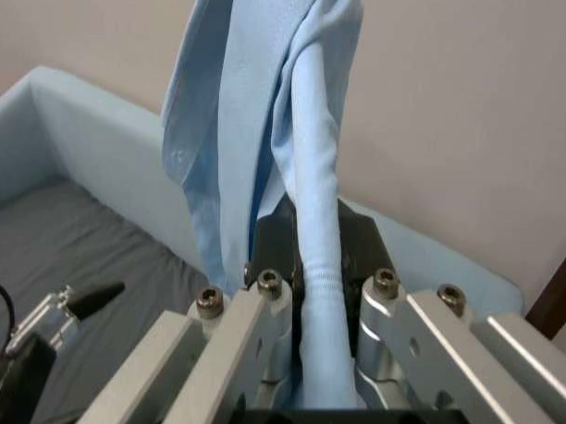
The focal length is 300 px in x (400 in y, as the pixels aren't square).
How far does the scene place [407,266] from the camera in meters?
0.72

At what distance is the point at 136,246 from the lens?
0.99m

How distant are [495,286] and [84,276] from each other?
1104mm

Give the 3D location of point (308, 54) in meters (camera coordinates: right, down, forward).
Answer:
(0.011, -0.052, 0.131)

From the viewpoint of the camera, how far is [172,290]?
0.89m

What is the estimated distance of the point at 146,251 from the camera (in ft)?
3.20

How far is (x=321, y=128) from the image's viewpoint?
0.402 feet

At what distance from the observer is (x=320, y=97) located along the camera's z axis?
0.13 meters

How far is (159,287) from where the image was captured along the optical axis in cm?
89.8

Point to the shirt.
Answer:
(311, 205)

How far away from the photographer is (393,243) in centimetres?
72.5

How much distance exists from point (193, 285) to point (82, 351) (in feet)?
1.00

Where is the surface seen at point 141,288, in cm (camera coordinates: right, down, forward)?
(-42.2, 17.2, 89.3)
